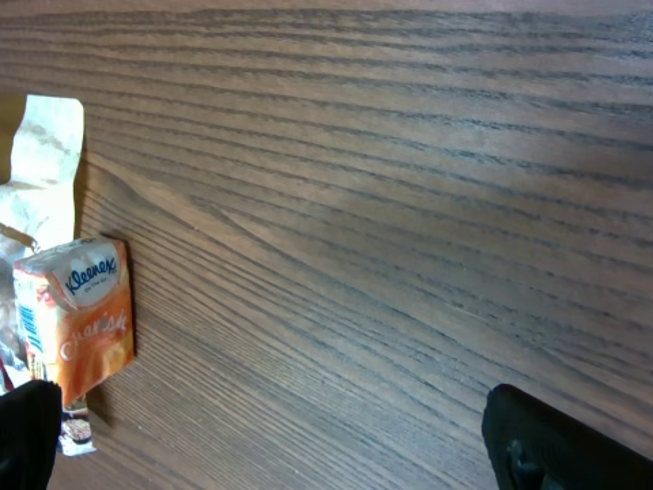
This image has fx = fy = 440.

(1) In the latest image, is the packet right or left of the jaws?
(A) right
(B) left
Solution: B
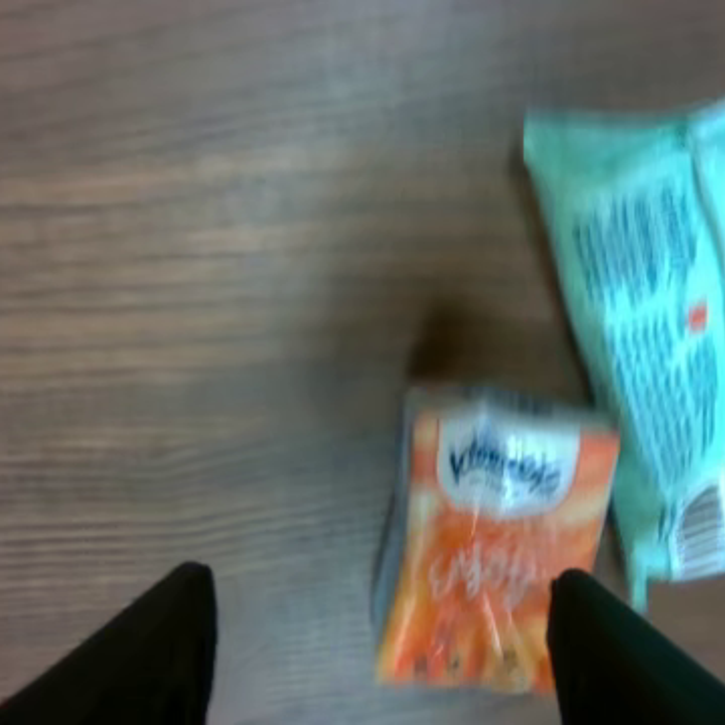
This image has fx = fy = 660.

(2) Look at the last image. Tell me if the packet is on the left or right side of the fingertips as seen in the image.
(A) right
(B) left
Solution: A
